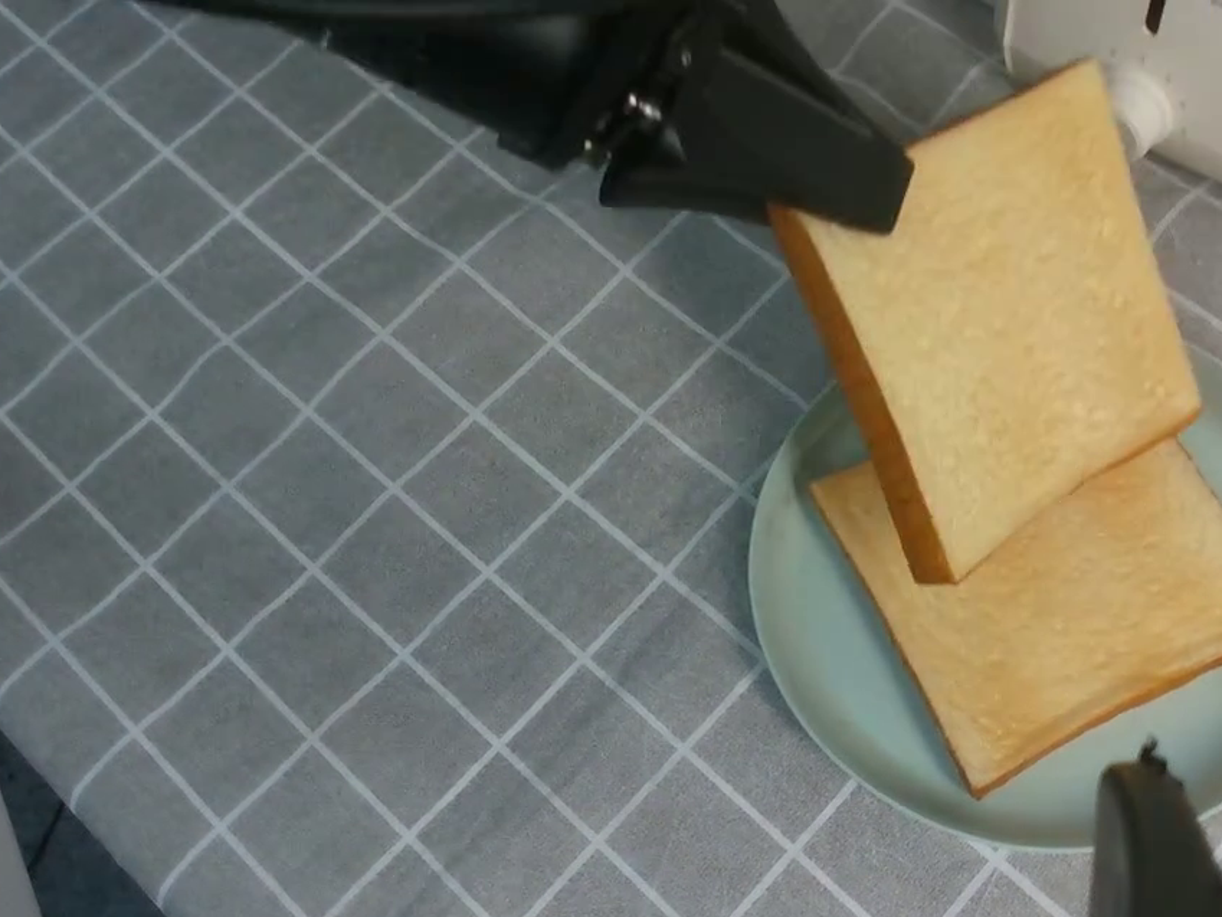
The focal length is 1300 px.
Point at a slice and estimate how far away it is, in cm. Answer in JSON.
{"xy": [1129, 595], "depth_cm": 40.3}
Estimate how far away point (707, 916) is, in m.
0.401
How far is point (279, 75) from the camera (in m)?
0.552
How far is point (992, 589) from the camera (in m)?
0.410
